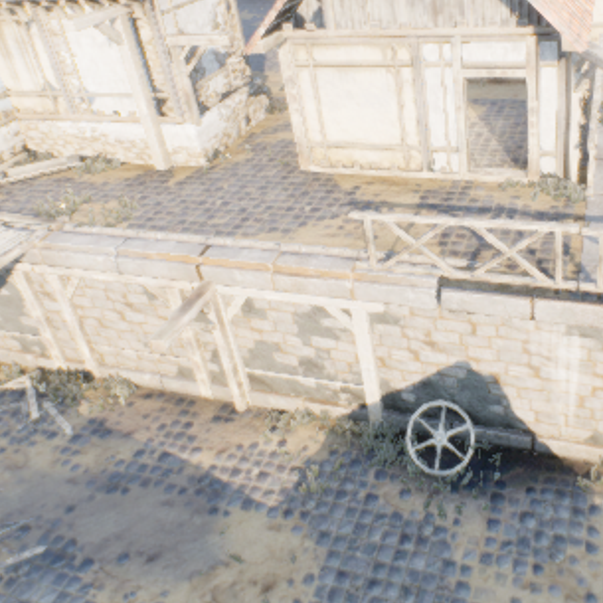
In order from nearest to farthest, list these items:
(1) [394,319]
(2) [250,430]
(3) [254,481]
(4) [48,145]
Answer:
(1) [394,319] → (3) [254,481] → (2) [250,430] → (4) [48,145]

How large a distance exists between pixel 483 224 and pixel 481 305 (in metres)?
1.34

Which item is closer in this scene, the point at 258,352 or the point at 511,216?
the point at 511,216

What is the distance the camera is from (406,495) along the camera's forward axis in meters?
11.0

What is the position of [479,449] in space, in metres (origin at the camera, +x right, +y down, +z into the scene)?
(3.10, 2.48, 11.11)

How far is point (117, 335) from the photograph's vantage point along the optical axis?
45.7 ft

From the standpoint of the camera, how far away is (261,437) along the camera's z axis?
12684 mm

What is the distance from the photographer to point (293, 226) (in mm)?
12033

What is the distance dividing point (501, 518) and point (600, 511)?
1541mm

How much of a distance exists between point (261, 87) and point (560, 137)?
8597 millimetres

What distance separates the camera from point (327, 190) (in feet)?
42.4

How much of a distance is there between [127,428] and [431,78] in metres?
8.92

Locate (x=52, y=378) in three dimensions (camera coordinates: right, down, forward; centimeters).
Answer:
(-506, 143, 1505)

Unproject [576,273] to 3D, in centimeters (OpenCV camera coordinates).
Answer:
(425, -41, 931)

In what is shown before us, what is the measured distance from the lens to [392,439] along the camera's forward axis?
1194cm

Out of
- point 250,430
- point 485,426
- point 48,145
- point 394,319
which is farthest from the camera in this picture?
point 48,145

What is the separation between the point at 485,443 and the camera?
36.9ft

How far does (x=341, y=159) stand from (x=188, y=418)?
5929 mm

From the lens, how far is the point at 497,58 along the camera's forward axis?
10448mm

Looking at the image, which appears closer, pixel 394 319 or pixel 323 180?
pixel 394 319

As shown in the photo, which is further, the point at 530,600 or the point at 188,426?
the point at 188,426

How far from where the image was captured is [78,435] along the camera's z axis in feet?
45.2

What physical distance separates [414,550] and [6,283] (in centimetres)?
965
